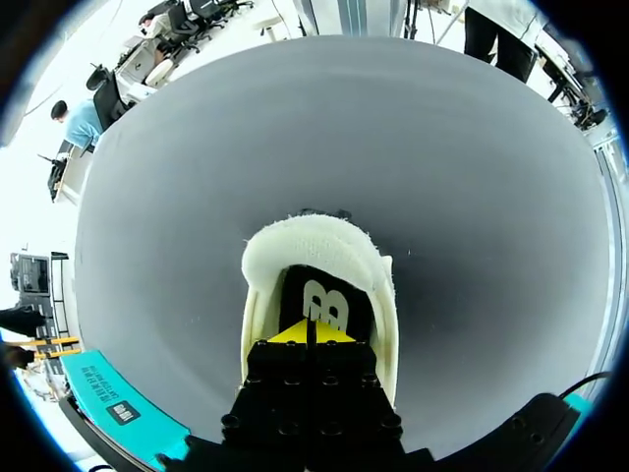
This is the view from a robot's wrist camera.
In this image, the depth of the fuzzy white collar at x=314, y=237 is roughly 2.4 inches.
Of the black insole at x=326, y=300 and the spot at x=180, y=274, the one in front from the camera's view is the black insole at x=326, y=300.
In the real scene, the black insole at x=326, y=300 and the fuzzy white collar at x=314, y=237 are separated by 2.5 inches, point to point.
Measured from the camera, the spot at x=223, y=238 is 7.6 inches away.
